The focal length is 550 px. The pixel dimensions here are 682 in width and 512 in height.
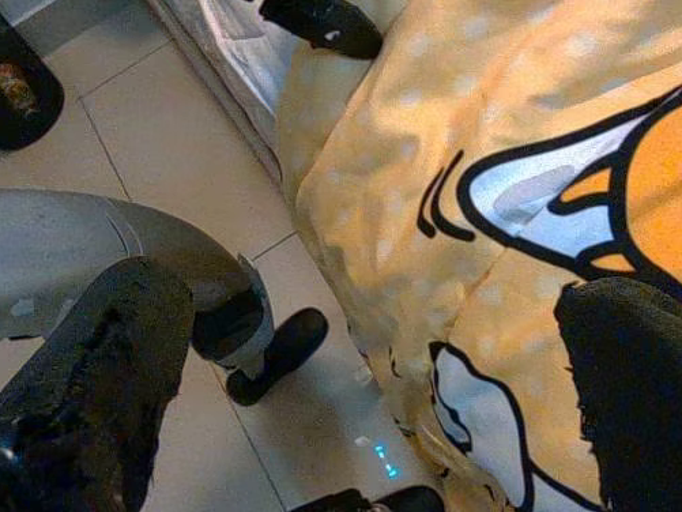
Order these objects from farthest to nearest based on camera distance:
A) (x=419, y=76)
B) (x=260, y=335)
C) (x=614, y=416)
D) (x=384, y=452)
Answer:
(x=384, y=452)
(x=260, y=335)
(x=419, y=76)
(x=614, y=416)

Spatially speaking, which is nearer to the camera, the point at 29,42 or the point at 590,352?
the point at 590,352

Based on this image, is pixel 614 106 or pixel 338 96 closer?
pixel 614 106

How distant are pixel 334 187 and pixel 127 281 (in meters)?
0.255

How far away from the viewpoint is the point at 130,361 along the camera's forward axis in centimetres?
7.5

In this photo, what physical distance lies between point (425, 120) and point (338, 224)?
3.46 inches

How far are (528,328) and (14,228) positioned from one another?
0.901 feet

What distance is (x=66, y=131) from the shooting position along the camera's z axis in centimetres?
106.9

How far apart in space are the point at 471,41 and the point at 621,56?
2.63 inches

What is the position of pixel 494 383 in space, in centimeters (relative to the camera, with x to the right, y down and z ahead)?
(7.2, 6.0, 25.9)

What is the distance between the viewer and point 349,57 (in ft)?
1.011

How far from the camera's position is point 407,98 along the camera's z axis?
11.26 inches

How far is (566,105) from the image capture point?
0.245 meters

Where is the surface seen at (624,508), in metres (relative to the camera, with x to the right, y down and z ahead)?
(0.042, 0.037, 0.083)

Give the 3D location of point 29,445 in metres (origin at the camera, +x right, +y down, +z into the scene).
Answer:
(-0.032, 0.020, 0.057)

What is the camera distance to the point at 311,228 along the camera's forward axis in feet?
1.250

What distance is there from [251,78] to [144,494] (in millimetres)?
376

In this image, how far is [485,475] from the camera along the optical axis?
32.3cm

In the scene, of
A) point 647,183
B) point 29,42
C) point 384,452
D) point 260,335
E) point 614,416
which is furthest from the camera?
point 29,42

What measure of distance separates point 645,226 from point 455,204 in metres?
0.078

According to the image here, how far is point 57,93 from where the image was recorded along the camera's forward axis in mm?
1083

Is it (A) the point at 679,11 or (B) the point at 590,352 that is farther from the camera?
(A) the point at 679,11

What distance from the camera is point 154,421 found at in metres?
0.079
